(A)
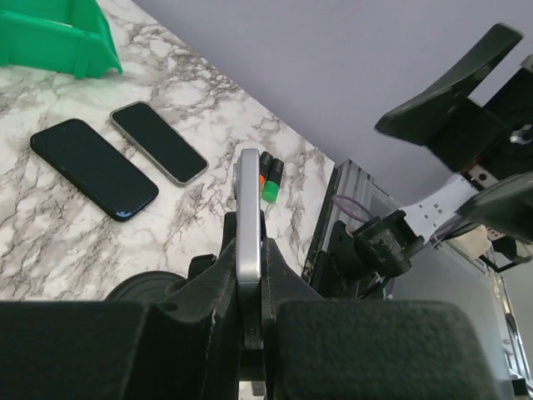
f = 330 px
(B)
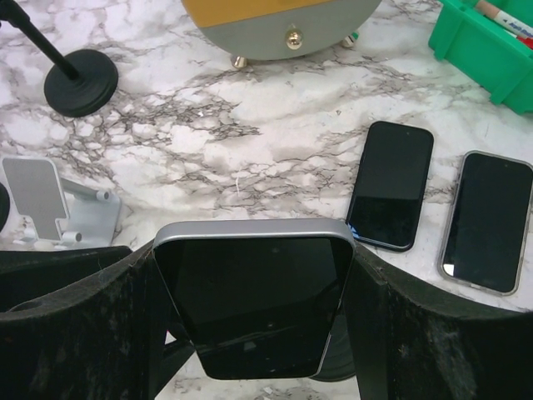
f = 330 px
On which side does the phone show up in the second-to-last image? left
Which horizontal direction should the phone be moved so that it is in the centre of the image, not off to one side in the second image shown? left
